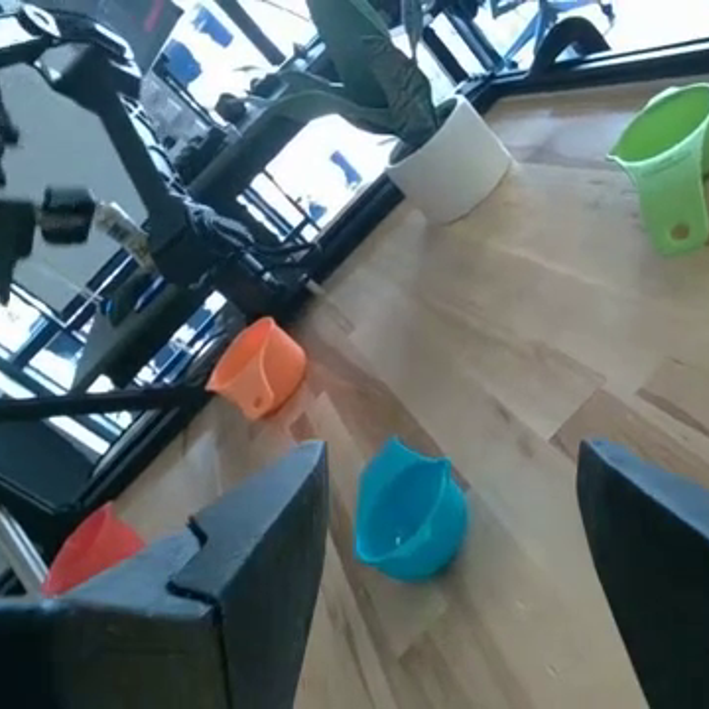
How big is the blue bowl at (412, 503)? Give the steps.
Actual size ≈ 6.1 cm
Edge pixels: (385, 574), (432, 459)
Apparent size = √((432 − 385)² + (574 − 459)²) = 124 px
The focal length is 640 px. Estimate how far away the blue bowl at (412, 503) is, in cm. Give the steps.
Distance from the camera = focal length × actual size / apparent size = 640 × 6.1 / 124 = 31.5 cm
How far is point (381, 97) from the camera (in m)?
0.530
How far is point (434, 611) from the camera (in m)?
0.300
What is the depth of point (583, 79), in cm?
59.4
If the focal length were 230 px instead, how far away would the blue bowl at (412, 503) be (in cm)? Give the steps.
Distance from the camera = focal length × actual size / apparent size = 230 × 6.1 / 124 = 11.3 cm
